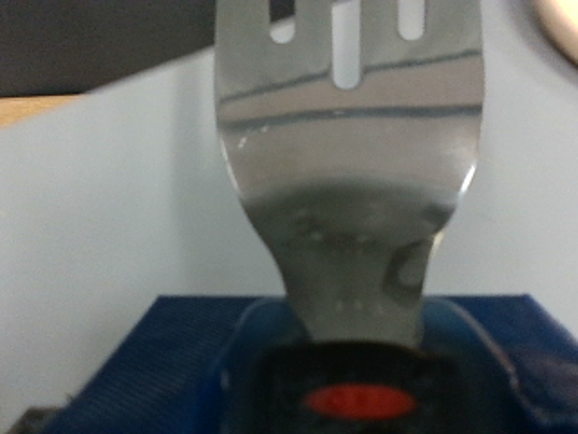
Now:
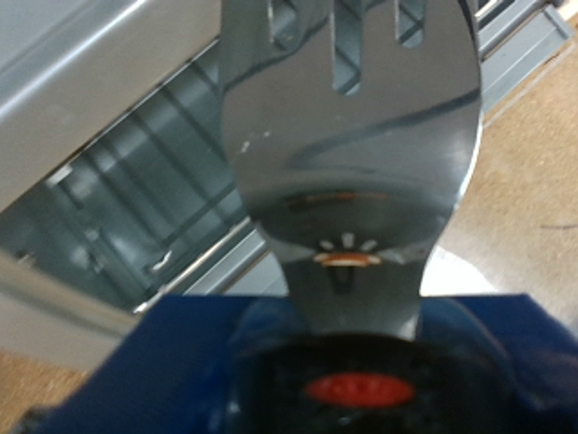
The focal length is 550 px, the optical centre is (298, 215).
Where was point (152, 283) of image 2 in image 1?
out of view
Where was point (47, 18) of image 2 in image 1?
out of view
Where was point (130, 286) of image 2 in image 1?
out of view
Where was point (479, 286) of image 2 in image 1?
out of view
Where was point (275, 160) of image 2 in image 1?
moved
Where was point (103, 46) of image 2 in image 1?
out of view
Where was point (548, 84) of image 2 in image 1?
out of view
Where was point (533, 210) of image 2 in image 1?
out of view
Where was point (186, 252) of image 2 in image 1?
out of view
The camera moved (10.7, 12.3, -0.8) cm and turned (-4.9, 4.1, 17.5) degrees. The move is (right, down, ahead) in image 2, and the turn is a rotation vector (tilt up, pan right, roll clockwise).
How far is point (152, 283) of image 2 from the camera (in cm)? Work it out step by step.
Match in image 1: out of view, so can't triangulate
Depth ≈ 23.7 cm
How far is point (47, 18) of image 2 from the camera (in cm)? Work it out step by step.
Match in image 1: out of view, so can't triangulate
Depth ≈ 14.3 cm
